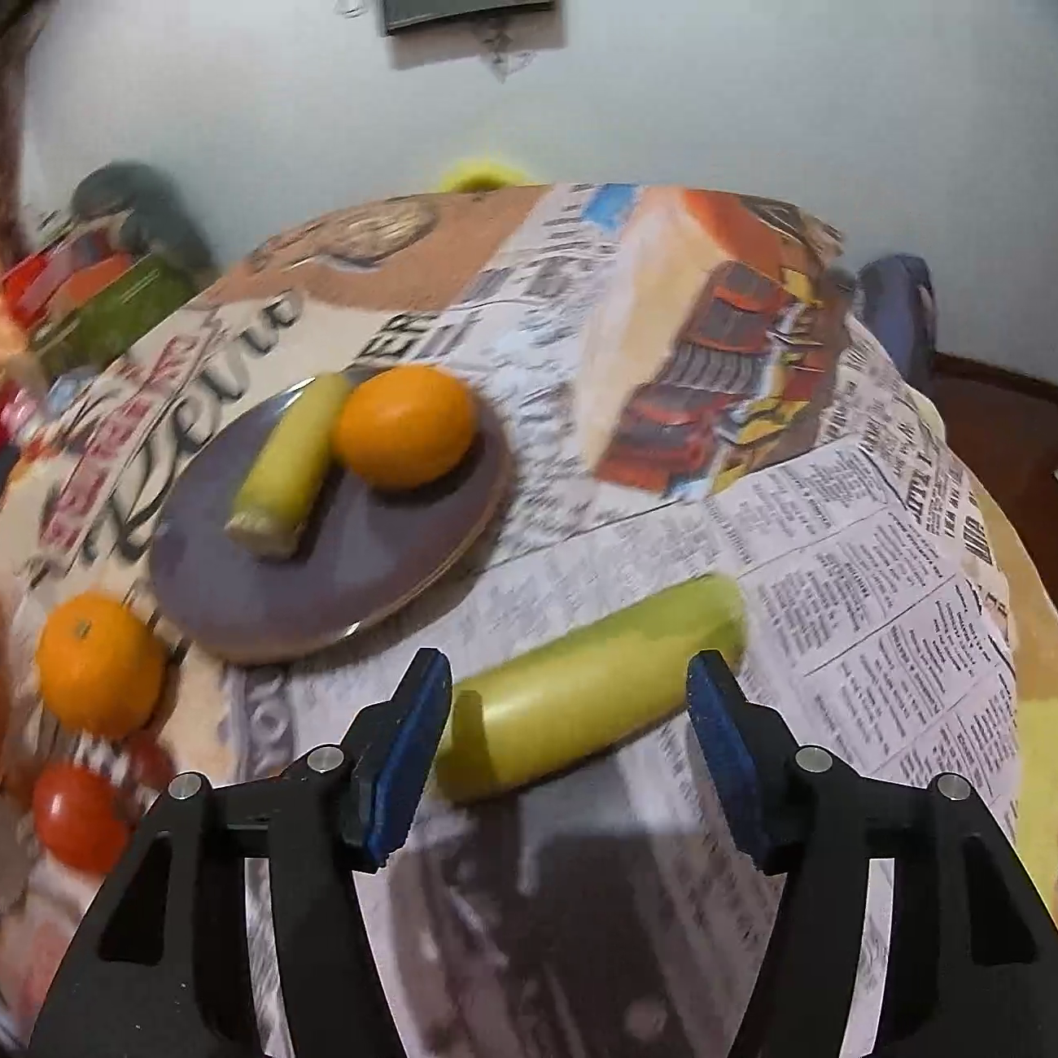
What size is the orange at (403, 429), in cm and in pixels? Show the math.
Actual size ≈ 5.7 cm
Edge pixels: (366, 480), (445, 373)
Size in the image = √((445 − 366)² + (480 − 373)²) = 133 px
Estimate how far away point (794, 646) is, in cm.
16.8
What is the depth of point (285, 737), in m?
0.154
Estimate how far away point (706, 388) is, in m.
0.259
